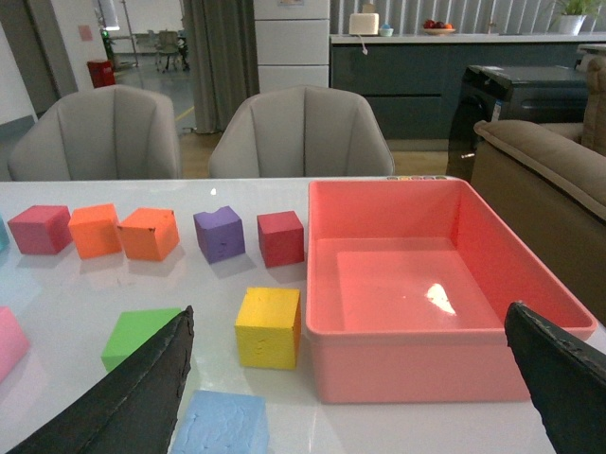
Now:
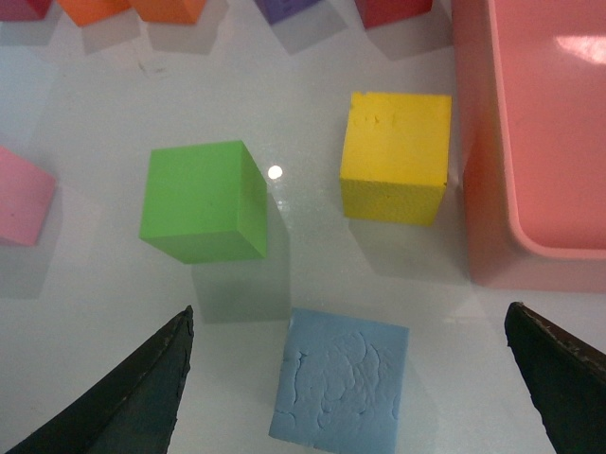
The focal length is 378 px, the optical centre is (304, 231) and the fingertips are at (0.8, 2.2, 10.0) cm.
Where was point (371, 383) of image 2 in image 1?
[237, 429]
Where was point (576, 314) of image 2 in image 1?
[381, 423]
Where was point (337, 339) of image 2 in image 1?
[219, 405]
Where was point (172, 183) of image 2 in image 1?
[131, 328]
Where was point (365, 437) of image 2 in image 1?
out of view
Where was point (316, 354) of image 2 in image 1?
[205, 415]
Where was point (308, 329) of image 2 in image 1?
[202, 401]
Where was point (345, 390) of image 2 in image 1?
[220, 434]
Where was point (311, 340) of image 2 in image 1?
[203, 407]
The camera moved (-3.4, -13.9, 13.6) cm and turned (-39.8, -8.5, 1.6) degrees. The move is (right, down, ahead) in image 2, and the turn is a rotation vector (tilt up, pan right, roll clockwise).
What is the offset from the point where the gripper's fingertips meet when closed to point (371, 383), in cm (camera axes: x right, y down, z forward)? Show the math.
In image 1: (237, 429)
Lens distortion: small
With the camera's turn undone = (237, 429) rotated by (39.8, 8.5, -1.6) degrees = (301, 149)
Disparity in y = 149 - 383 = -234 px
Pixels from centre = 149 - 231 = -82 px
Depth = (focal length · move down - pixels from centre · move ahead) / disparity = (378 · (-13.9) - (-82) · 13.6) / (-234) = (-5254.2 - (-1115.2)) / (-234) = -4139 / (-234) = 17.7 cm
Right of the camera = (x - centre x) · depth / focal length = (371 - 304) · 17.7 / 378 = 3.1 cm
Down from the camera = (y - centre y) · depth / focal length = (383 - 231) · 17.7 / 378 = 7.1 cm
Offset = (right, down, depth) - fingertips = (3.1, 7.1, 17.7) - (0.8, 2.2, 10.0) = (2.3, 4.9, 7.7) cm
Between the fingers? no
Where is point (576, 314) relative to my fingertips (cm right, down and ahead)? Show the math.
In image 1: (381, 423)
Lens distortion: small
With the camera's turn undone = (381, 423) rotated by (39.8, 8.5, -1.6) degrees = (436, 143)
Disparity in y = 143 - 314 = -171 px
Pixels from centre = 143 - 231 = -88 px
Depth = (focal length · move down - pixels from centre · move ahead) / disparity = (378 · (-13.9) - (-88) · 13.6) / (-171) = (-5254.2 - (-1196.8)) / (-171) = -4057.4 / (-171) = 23.7 cm
Right of the camera ≈ 17.3 cm
Down from the camera ≈ 5.3 cm
Offset = (right, down, depth) - fingertips = (17.3, 5.3, 23.7) - (0.8, 2.2, 10.0) = (16.5, 3.1, 13.7) cm
Between the fingers? no
